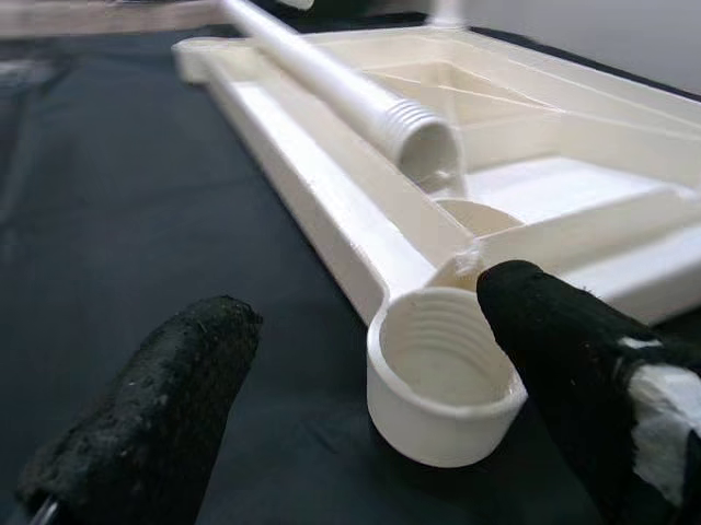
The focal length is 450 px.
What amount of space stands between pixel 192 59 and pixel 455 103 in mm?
240

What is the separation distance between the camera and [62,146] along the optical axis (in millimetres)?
320

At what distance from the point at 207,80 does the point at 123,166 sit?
0.143m

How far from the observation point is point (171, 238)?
0.236 m

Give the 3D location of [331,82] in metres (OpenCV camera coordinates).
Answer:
(-0.016, -0.118, 0.294)

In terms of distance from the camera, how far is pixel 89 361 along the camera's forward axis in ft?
0.574

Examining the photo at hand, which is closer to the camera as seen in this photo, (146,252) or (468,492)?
(468,492)

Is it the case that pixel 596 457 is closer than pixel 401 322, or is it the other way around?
pixel 596 457

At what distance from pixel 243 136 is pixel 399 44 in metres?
0.195

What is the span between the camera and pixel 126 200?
0.265 meters

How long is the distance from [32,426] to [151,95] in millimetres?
323

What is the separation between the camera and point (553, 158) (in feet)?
1.028

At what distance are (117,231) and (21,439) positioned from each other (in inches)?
4.73

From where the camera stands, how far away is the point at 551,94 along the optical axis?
35.0 cm

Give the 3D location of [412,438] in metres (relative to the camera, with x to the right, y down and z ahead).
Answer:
(0.017, 0.054, 0.138)

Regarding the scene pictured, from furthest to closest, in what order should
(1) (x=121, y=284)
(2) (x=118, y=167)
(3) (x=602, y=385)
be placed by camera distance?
(2) (x=118, y=167)
(1) (x=121, y=284)
(3) (x=602, y=385)

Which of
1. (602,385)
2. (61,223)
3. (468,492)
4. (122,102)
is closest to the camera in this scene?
(602,385)

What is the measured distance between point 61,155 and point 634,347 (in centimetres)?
35.5

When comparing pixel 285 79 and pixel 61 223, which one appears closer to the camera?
pixel 61 223

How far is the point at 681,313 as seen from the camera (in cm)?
19.5

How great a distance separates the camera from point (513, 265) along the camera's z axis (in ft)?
0.318

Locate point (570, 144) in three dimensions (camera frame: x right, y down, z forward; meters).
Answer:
(0.151, -0.082, 0.314)

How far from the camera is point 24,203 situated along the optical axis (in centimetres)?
26.1
